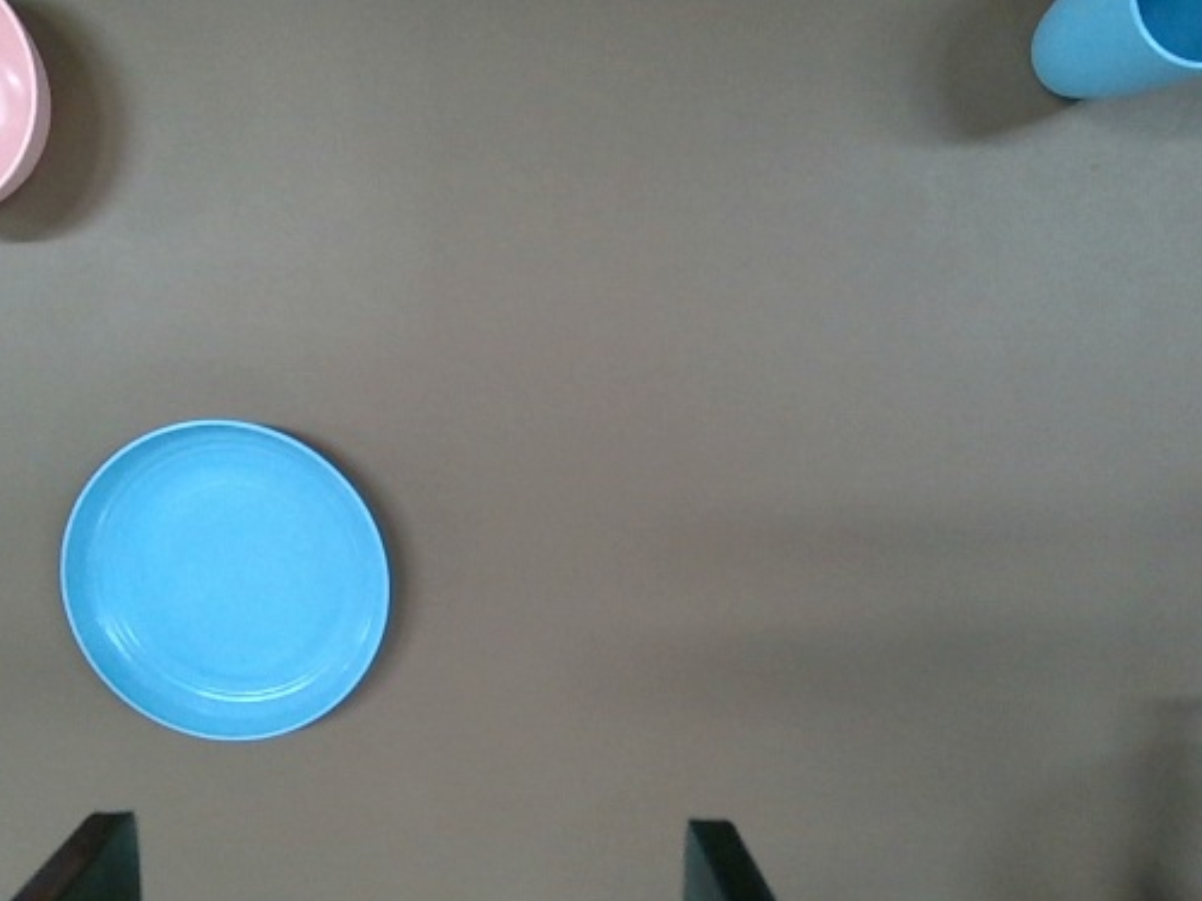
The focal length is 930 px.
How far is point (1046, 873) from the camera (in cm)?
59.2
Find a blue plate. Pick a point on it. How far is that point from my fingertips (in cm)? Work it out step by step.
Where the fingertips would meet: pixel (420, 842), depth ≈ 16.4 cm
Blue plate: pixel (222, 561), depth ≈ 57.5 cm
Forward = object depth − fingertip depth = 57.5 − 16.4 = 41.1 cm
Right of the fingertips ≈ -15.0 cm
Down from the fingertips ≈ -2.4 cm
Distance = √(forward² + right² + down²) = √(41.1² + (-15.0)² + (-2.4)²) = 43.8 cm
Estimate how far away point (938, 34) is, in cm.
50.9
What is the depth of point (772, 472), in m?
0.554
